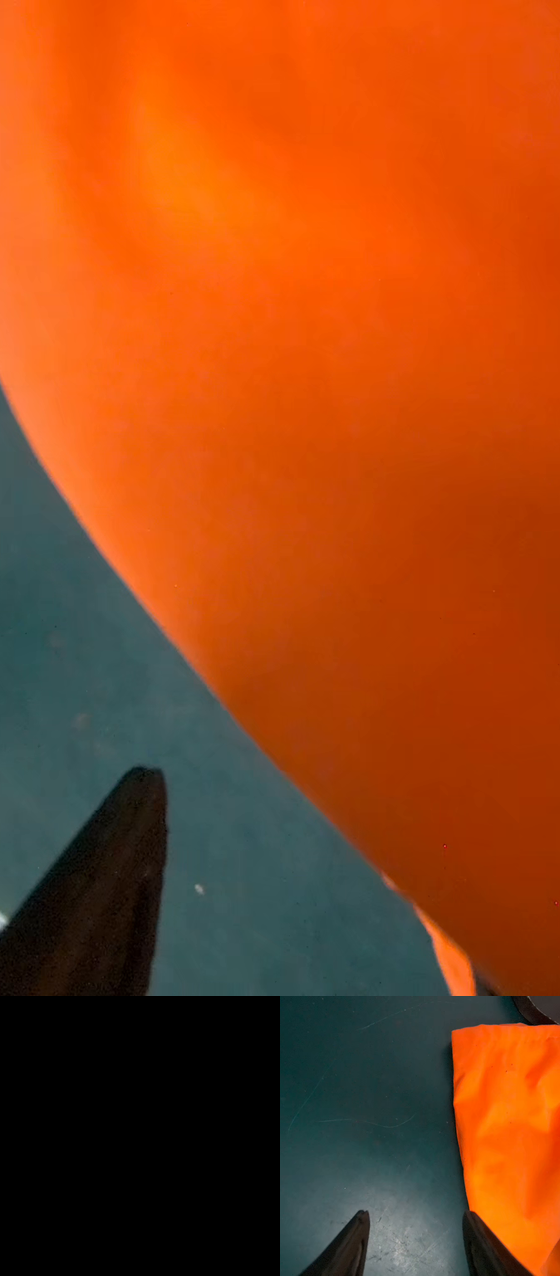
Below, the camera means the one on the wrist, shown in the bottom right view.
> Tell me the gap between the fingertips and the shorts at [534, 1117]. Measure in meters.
roughly 0.175 meters
